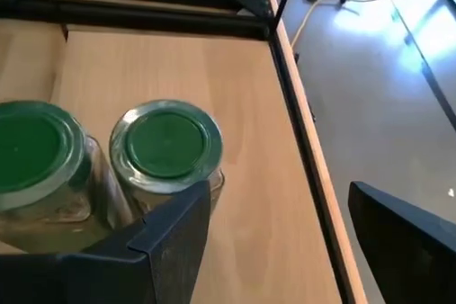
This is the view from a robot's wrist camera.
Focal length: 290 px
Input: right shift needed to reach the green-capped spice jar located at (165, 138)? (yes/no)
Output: No
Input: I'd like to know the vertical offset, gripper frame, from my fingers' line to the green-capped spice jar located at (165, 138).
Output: Up by 0.016 meters
